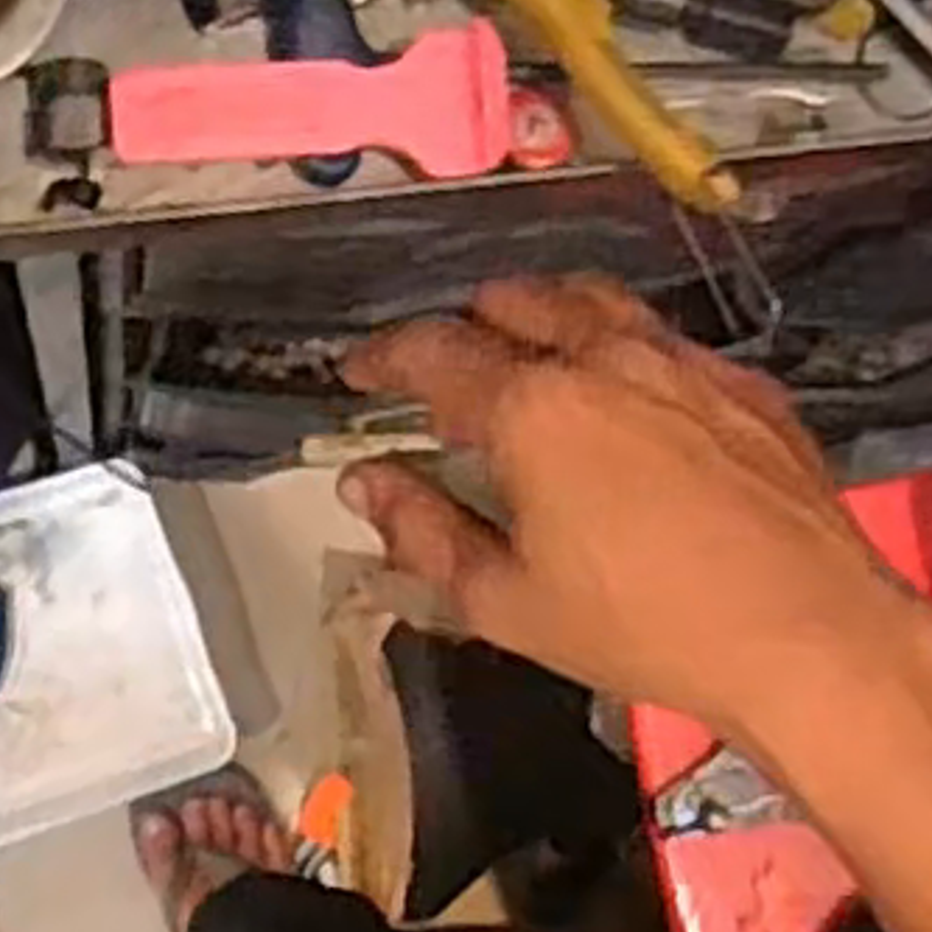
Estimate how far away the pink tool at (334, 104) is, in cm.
52.7
